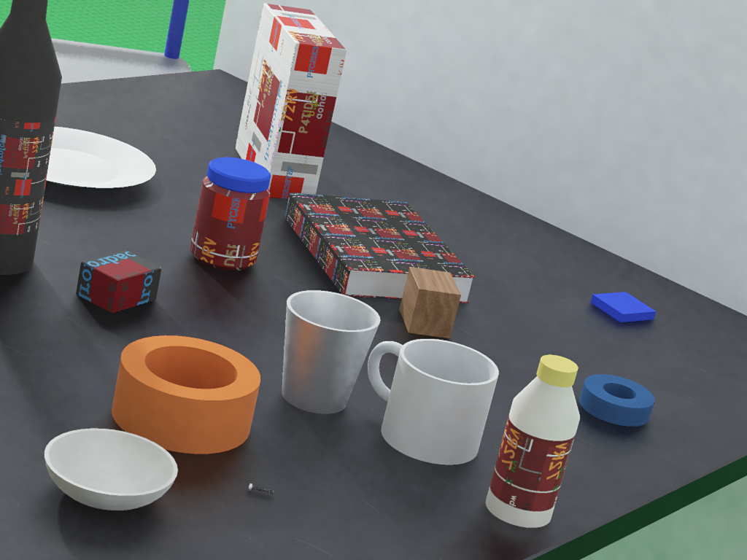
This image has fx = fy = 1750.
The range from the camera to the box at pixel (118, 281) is 1.59 m.
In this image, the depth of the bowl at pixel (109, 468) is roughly 1.33 m.
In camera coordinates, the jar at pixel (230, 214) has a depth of 1.72 m.
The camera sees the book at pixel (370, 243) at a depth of 1.82 m.
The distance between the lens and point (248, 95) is 2.07 m.
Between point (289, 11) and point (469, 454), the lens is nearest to point (469, 454).
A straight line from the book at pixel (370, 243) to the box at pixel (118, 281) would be 0.33 m long.
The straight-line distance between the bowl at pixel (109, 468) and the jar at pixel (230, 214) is 0.45 m.
